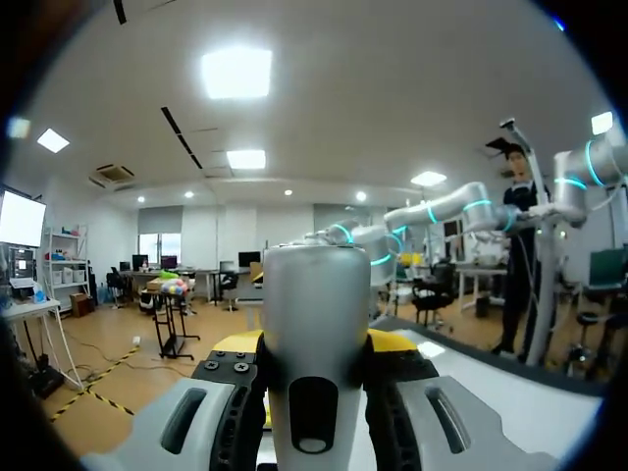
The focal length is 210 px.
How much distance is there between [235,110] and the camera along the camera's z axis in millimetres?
1820

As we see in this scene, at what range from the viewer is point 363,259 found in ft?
0.291

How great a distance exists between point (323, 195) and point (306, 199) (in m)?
0.453

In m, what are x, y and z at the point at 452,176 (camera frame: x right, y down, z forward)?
(2.882, -1.436, 3.642)

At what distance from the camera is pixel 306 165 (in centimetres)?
347.4

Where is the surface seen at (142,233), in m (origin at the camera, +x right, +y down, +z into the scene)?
(-4.637, -0.257, 4.017)

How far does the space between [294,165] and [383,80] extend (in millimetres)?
2221

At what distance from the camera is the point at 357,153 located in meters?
3.042

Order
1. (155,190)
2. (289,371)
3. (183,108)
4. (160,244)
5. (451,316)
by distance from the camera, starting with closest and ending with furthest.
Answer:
(289,371) → (183,108) → (451,316) → (155,190) → (160,244)

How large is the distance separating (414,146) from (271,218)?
3.519 meters

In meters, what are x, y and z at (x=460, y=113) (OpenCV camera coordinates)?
(1.702, -1.557, 1.695)

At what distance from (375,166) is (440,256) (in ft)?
10.197

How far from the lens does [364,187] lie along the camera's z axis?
4.532 meters

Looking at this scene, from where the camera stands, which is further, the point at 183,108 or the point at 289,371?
the point at 183,108

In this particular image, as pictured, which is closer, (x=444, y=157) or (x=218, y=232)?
(x=444, y=157)

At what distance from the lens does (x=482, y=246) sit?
120.02 inches

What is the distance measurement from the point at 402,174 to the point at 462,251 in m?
3.092

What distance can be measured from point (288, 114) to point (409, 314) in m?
3.370

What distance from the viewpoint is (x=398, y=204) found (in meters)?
5.101

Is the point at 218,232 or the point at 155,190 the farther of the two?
the point at 218,232

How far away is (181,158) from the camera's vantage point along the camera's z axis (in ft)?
8.379

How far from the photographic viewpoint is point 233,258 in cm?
458.6

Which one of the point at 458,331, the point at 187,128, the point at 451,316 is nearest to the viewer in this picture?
the point at 187,128
